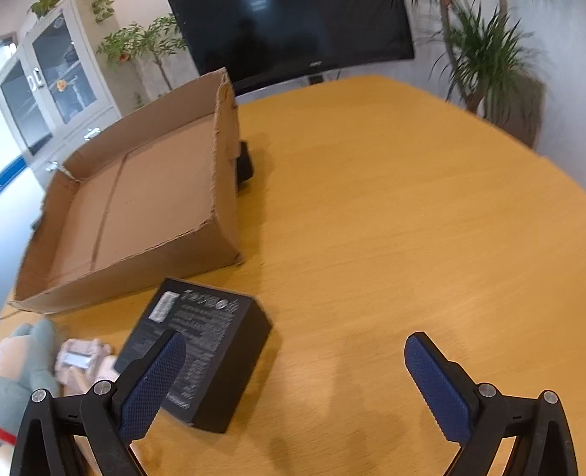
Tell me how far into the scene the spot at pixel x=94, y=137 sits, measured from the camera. ~0.434 meters
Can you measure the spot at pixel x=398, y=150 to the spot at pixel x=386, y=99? ~0.319 meters
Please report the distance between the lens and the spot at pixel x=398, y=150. ~0.370 meters
